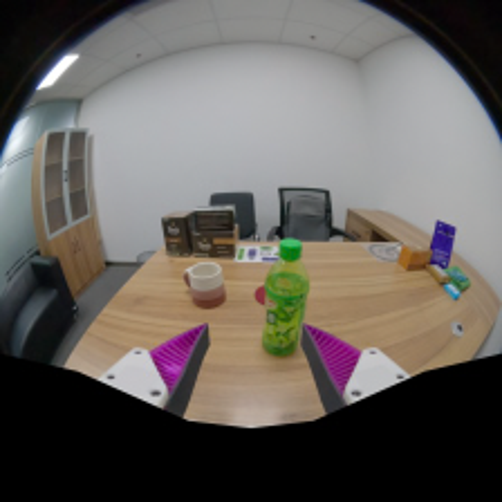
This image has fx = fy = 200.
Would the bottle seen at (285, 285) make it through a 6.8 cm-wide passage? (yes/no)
yes
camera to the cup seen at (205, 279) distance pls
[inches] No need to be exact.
16 in
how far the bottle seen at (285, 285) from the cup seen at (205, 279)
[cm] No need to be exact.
21 cm
